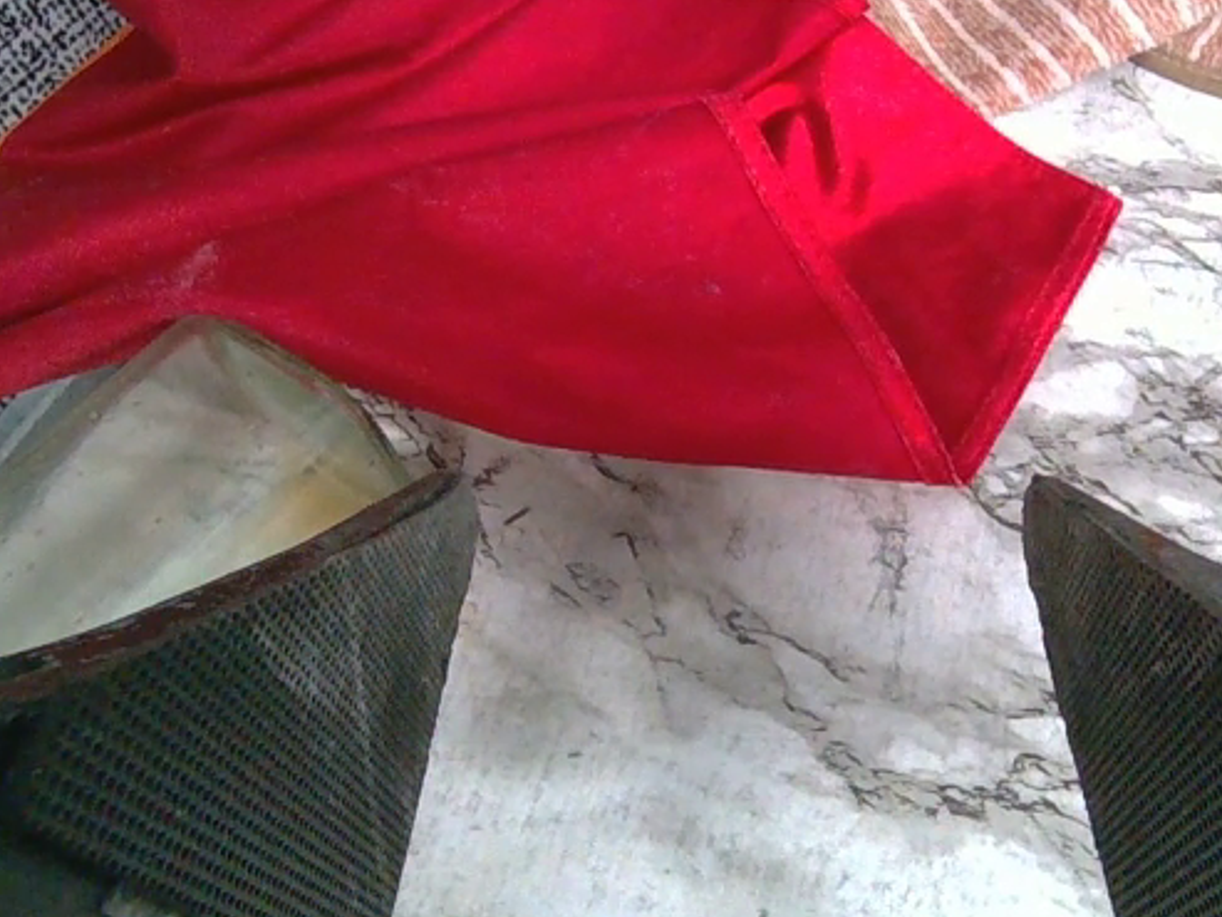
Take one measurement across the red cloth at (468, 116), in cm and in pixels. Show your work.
Real size ≈ 29.9 cm
Edge pixels: (71, 81), (1054, 168)
Size in pixels = √((1054 − 71)² + (168 − 81)²) = 987 px
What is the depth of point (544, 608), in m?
0.223
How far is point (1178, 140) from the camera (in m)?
0.318
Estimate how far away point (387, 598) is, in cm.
11.7
